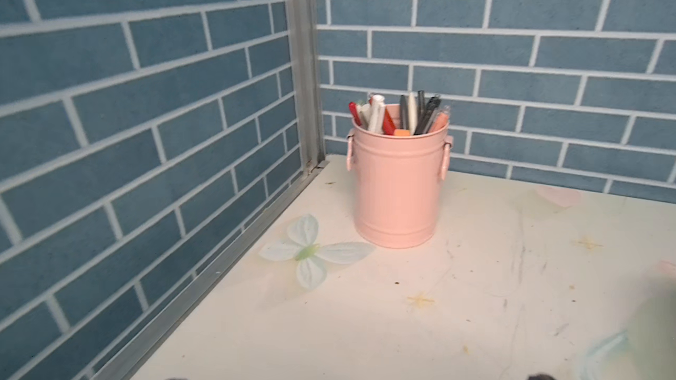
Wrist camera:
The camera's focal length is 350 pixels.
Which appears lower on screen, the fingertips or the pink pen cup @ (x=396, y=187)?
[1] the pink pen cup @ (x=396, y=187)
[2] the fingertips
2
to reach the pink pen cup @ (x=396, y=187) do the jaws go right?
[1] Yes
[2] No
1
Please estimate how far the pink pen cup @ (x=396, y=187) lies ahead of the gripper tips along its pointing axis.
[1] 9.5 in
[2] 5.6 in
1
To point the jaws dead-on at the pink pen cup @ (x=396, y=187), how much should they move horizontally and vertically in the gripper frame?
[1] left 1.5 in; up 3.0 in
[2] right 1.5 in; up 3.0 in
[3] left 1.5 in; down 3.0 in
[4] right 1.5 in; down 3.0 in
4
